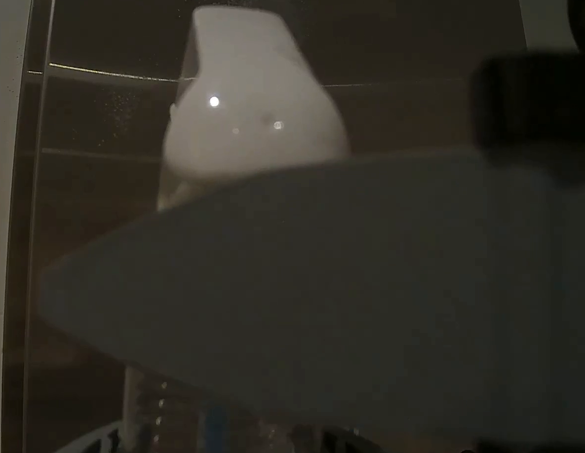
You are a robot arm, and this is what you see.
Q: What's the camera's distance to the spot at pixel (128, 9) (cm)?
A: 24.1 centimeters
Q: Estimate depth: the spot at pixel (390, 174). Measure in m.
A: 0.043 meters
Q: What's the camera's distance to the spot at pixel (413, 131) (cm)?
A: 29.0 centimeters
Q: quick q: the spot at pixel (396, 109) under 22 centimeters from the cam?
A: no
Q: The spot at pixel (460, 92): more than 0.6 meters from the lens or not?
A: no
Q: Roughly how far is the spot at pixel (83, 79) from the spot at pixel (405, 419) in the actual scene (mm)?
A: 232 millimeters
